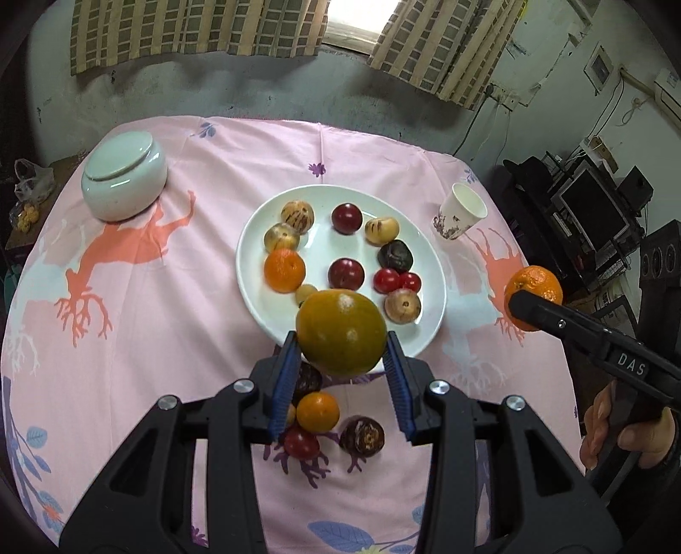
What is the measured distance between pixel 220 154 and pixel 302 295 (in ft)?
0.938

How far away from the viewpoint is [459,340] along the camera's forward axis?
1.064 ft

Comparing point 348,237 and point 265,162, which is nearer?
point 348,237

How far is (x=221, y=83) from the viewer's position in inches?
26.81

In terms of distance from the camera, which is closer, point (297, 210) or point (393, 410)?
point (393, 410)

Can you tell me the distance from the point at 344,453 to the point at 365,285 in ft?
0.650

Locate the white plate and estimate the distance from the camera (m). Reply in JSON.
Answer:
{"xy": [256, 294], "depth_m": 0.260}

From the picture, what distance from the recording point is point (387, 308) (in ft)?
0.962

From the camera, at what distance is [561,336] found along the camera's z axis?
11.2 cm

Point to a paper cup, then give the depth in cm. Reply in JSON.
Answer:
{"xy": [462, 211], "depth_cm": 35.7}

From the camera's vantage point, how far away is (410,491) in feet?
0.661

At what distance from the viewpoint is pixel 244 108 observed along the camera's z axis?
0.797 metres

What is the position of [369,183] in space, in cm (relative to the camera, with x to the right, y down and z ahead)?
(5.0, -15.4, 43.8)

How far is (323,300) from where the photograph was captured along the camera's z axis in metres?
0.109

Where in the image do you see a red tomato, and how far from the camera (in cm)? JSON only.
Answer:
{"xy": [301, 443], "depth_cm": 19.2}

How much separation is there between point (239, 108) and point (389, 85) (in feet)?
1.887

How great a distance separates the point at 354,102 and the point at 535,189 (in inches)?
38.75

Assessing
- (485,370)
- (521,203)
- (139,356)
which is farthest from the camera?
(521,203)

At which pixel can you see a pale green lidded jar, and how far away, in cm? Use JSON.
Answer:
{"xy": [124, 181], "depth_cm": 22.8}

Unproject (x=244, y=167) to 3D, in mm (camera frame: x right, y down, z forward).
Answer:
(-150, -162, 365)

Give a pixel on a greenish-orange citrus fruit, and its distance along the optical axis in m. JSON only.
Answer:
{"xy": [341, 331], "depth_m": 0.101}

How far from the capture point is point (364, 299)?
113mm
